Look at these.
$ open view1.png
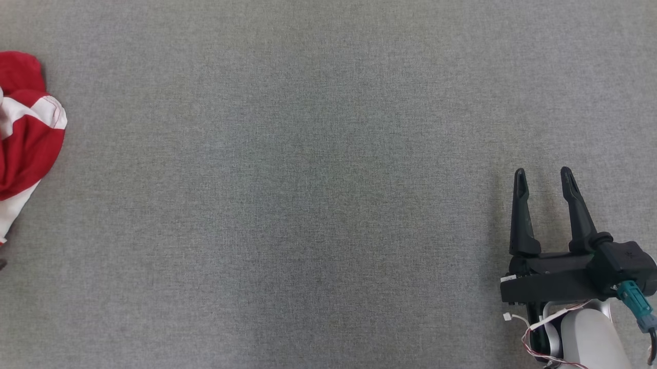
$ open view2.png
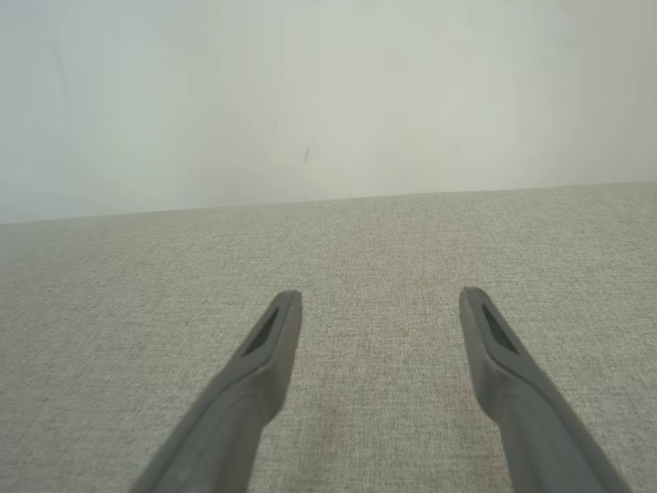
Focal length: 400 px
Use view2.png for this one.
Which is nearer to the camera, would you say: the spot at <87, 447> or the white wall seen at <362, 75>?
spot at <87, 447>
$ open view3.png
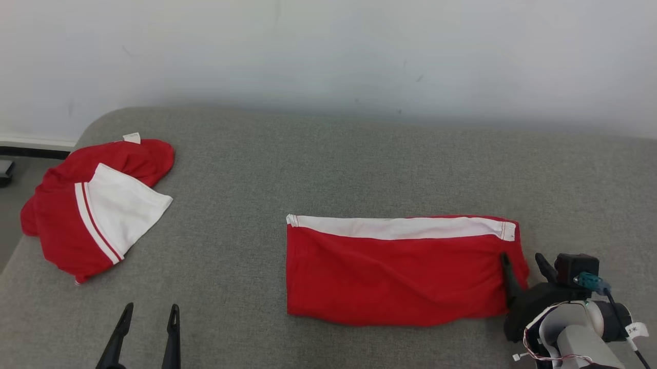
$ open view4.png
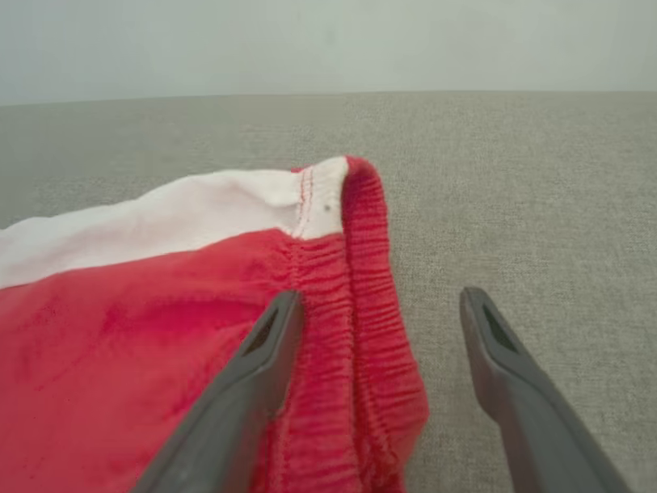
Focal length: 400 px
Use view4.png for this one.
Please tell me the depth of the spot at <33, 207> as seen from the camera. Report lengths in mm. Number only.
251
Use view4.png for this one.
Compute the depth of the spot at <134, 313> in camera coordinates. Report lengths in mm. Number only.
148
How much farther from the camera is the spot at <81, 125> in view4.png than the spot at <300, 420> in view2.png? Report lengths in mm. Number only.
198
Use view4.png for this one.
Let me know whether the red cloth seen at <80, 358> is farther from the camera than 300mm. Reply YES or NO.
NO
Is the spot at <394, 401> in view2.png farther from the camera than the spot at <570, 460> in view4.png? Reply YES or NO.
YES
